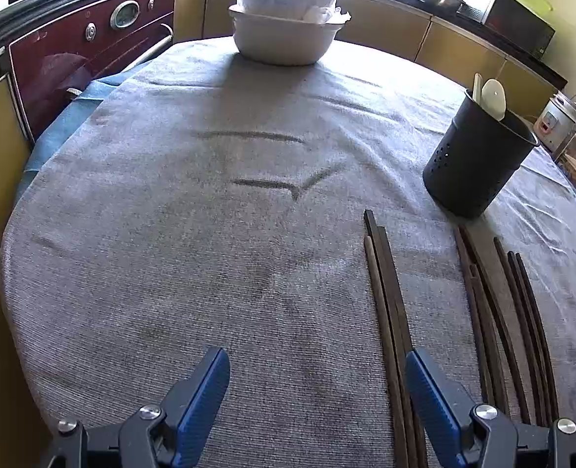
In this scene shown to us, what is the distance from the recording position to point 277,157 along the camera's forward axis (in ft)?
0.852

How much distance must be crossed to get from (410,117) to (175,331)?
0.384 metres

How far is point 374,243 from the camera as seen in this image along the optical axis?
209 mm

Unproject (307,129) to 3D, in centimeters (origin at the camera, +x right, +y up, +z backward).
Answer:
(1.8, 10.9, -29.9)

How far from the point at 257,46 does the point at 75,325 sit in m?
0.424

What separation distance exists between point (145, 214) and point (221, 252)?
2.65 inches

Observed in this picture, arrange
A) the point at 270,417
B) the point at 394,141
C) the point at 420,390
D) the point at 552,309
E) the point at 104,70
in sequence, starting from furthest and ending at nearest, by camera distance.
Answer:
1. the point at 104,70
2. the point at 394,141
3. the point at 552,309
4. the point at 270,417
5. the point at 420,390

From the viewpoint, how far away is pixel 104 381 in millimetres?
128

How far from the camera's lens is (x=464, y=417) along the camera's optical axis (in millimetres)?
62

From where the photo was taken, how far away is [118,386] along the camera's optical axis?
128 millimetres

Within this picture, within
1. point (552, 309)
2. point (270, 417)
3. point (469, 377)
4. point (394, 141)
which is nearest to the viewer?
point (270, 417)

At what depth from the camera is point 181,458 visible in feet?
0.193

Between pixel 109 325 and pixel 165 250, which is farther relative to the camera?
pixel 165 250

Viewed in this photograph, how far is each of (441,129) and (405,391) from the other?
366mm

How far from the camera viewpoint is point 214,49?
44.9cm

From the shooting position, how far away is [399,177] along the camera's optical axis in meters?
0.273

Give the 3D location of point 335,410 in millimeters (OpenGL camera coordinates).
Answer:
(24, -92, -138)

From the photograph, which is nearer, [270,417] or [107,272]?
[270,417]

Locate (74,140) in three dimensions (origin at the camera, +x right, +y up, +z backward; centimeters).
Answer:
(-22.4, 10.6, -24.8)

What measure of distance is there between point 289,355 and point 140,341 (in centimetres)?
8.5

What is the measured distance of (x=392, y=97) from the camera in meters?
0.409

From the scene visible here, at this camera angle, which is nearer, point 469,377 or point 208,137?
point 469,377

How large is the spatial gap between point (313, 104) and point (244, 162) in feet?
0.480
